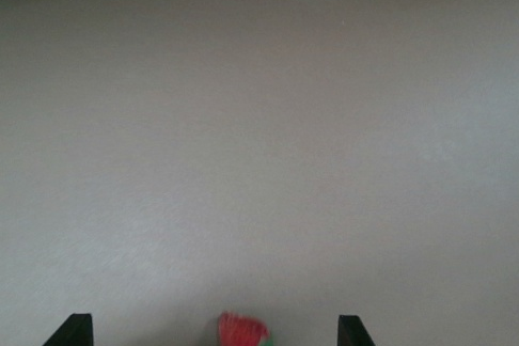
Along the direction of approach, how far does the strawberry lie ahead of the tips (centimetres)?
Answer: 7.4 cm
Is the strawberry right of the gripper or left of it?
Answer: right
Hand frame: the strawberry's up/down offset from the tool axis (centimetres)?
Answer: 4.5 cm down
